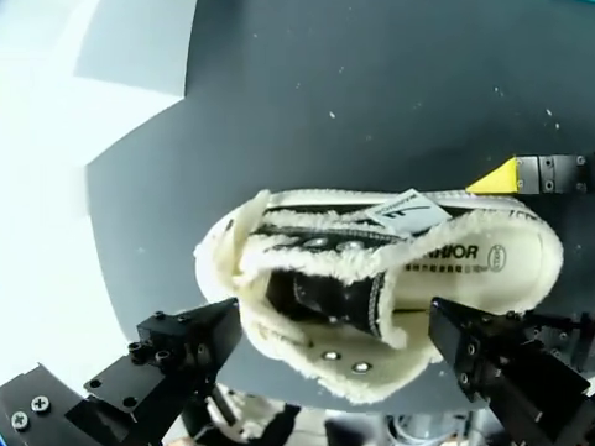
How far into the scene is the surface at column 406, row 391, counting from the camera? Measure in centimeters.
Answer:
Approx. 19.3 cm.
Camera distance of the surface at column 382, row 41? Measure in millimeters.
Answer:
Approx. 158 mm.
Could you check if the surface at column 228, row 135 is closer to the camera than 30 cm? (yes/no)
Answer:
Yes.
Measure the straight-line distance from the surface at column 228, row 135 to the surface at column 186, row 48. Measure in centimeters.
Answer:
Approx. 14.1 cm.
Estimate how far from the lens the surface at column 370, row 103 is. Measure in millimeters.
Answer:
Approx. 172 mm.
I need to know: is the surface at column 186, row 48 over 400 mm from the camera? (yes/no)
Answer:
No.
